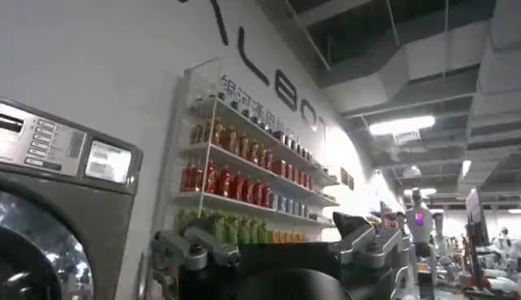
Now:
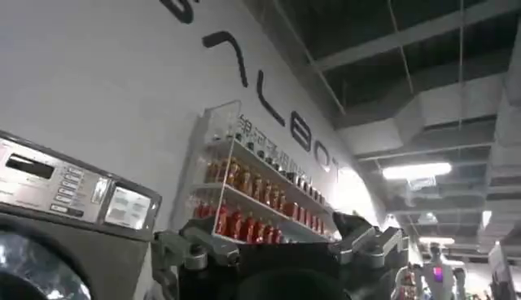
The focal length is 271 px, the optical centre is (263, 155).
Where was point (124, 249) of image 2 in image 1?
[109, 201]
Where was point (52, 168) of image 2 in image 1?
[21, 121]
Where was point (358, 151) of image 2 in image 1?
[344, 108]
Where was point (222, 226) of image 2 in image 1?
[211, 184]
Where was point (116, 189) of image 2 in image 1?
[93, 143]
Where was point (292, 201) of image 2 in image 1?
[280, 159]
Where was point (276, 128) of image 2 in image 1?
[260, 87]
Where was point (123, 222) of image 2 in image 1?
[105, 175]
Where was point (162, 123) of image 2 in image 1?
[140, 85]
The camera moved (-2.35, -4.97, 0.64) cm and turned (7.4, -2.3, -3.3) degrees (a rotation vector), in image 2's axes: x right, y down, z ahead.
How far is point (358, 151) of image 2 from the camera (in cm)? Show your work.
In image 1: (344, 108)
Lens distortion: small
Corrected for the turn = (344, 108) rotated by (-7.4, 2.3, 3.3) degrees = (356, 148)
Parallax in y = 148 − 151 = -3 px, too small to triangulate
Depth by eye ≈ 549.6 cm
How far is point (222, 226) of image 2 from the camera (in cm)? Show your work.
In image 1: (211, 184)
Lens distortion: small
Corrected for the turn = (211, 184) rotated by (-7.4, 2.3, 3.3) degrees = (219, 217)
Parallax in y = 217 − 226 = -9 px, too small to triangulate
Depth by eye ≈ 181.8 cm
